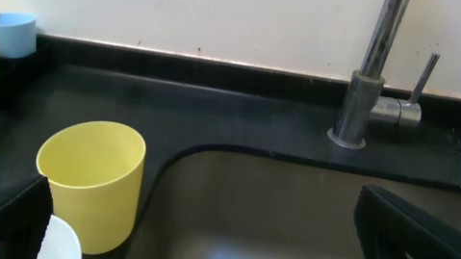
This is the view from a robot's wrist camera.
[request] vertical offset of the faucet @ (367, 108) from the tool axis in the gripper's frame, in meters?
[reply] down: 0.128 m
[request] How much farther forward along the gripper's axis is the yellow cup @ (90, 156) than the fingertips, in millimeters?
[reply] 128 mm
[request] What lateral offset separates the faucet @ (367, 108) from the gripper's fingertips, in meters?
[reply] right: 0.190 m
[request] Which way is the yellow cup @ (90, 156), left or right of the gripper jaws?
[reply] left
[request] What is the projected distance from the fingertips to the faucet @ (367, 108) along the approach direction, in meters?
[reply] 0.255 m
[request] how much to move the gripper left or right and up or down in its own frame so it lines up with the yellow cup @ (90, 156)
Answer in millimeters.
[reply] left: 98 mm / down: 100 mm
